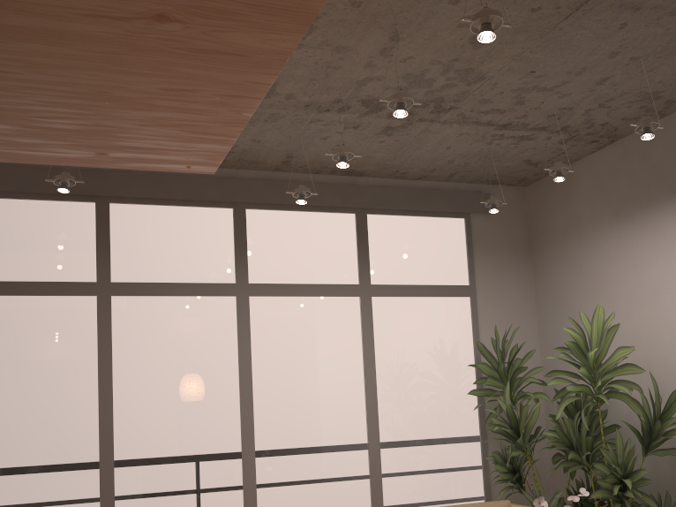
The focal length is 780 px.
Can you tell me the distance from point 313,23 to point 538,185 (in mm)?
3525

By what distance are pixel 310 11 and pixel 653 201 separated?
13.3ft

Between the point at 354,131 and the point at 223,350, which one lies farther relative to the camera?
the point at 223,350

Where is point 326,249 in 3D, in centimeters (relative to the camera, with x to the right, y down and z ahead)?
(-9, -3, 629)

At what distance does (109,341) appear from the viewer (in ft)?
18.2

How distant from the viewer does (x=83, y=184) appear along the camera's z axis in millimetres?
5694

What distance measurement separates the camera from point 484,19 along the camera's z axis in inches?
125

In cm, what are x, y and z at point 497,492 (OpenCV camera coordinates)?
(133, 200, 638)

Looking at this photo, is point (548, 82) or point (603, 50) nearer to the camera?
point (603, 50)

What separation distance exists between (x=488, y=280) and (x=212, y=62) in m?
4.61

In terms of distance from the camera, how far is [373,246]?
6.44m

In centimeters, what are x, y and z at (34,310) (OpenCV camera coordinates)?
(-212, 40, 544)

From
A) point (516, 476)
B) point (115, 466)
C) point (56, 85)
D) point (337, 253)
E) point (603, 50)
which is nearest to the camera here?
point (56, 85)

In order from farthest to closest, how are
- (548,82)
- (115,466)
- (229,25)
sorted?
(115,466), (548,82), (229,25)

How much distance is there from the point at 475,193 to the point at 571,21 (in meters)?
2.82

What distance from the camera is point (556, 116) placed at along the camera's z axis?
17.4 ft

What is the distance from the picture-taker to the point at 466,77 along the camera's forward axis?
4699mm

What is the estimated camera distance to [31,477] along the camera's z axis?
205 inches

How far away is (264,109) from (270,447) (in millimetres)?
2498

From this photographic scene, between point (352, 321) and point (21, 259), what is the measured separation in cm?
251

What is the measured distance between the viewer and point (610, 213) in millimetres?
6012

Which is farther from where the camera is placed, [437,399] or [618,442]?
[437,399]

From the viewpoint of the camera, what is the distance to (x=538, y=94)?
198 inches
